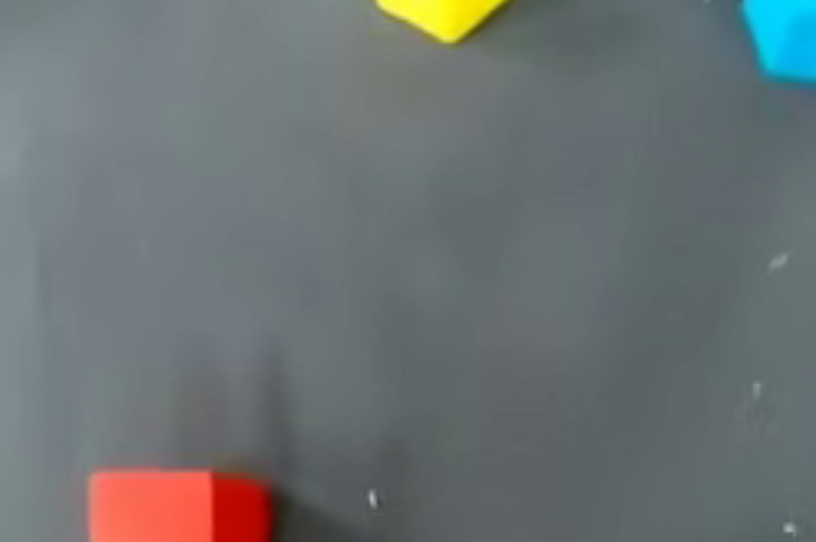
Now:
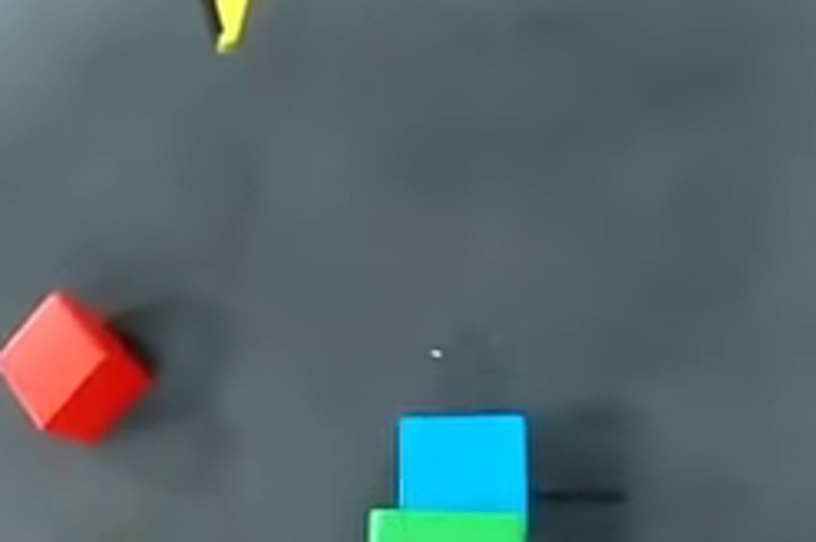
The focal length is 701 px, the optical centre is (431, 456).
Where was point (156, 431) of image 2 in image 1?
out of view
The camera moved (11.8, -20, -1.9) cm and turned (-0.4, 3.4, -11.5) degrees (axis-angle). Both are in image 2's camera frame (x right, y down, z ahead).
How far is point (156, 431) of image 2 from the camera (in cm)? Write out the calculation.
Match in image 1: out of view, so can't triangulate
Depth by eye ≈ 20.2 cm
